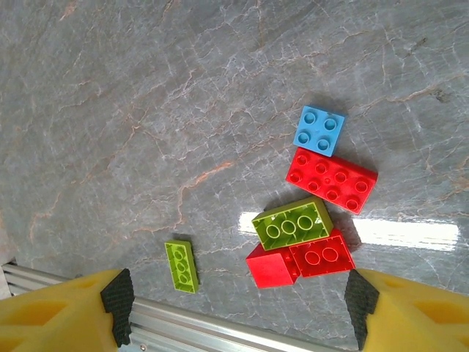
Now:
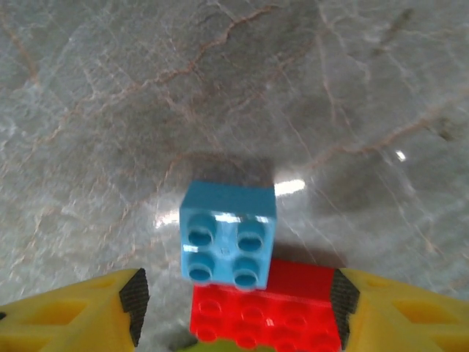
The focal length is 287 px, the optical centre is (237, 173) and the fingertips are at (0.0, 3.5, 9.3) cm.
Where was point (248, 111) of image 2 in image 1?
[345, 74]
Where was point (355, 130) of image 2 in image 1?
[393, 90]
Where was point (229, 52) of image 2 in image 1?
[343, 47]
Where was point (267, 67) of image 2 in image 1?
[358, 56]
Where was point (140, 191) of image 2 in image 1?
[284, 106]
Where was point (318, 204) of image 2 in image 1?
[368, 128]
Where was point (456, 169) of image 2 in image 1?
[445, 119]
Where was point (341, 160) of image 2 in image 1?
[384, 105]
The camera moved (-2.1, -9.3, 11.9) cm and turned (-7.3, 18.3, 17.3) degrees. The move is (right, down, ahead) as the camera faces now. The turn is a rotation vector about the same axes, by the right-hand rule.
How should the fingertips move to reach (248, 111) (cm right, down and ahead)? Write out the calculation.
Match in image 1: (345, 74)
Lens distortion: small
Corrected for the turn = (345, 74) rotated by (7.3, -18.3, -17.3) degrees = (214, 23)
Shift in y = 23 - 111 = -88 px
Pixels from centre = 23 - 173 = -150 px
Depth = (focal length * move down - pixels from centre * move ahead) / shift = (287 * (-9.3) - (-150) * 11.9) / (-88) = (-2669.1 - (-1785)) / (-88) = -884.1 / (-88) = 10.0 cm
Right of the camera = (x - centre x) * depth / focal length = (248 - 237) * 10.0 / 287 = 0.4 cm
Down from the camera = (y - centre y) * depth / focal length = (111 - 173) * 10.0 / 287 = -2.2 cm
Offset = (right, down, depth) - fingertips = (0.4, -2.2, 10.0) - (0.0, 3.5, 9.3) = (0.4, -5.7, 0.7) cm
Between the fingers? no
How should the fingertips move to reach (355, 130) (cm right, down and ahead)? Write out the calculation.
Match in image 1: (393, 90)
Lens distortion: small
Corrected for the turn = (393, 90) rotated by (7.3, -18.3, -17.3) degrees = (261, 31)
Shift in y = 31 - 130 = -99 px
Pixels from centre = 31 - 173 = -142 px
Depth = (focal length * move down - pixels from centre * move ahead) / shift = (287 * (-9.3) - (-142) * 11.9) / (-99) = (-2669.1 - (-1689.8)) / (-99) = -979.3 / (-99) = 9.9 cm
Right of the camera = (x - centre x) * depth / focal length = (355 - 237) * 9.9 / 287 = 4.1 cm
Down from the camera = (y - centre y) * depth / focal length = (130 - 173) * 9.9 / 287 = -1.5 cm
Offset = (right, down, depth) - fingertips = (4.1, -1.5, 9.9) - (0.0, 3.5, 9.3) = (4.1, -5.0, 0.6) cm
Between the fingers? no
